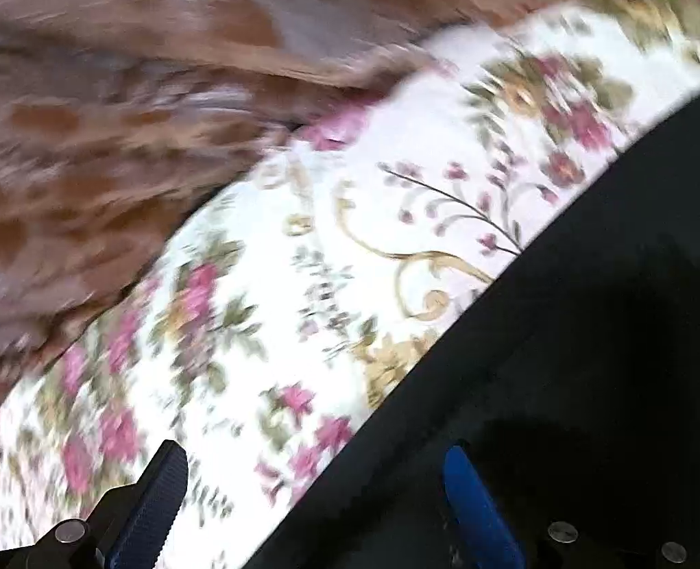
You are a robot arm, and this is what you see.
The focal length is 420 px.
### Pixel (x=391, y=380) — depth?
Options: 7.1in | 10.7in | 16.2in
7.1in

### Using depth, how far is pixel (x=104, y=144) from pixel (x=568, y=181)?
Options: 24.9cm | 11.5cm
24.9cm

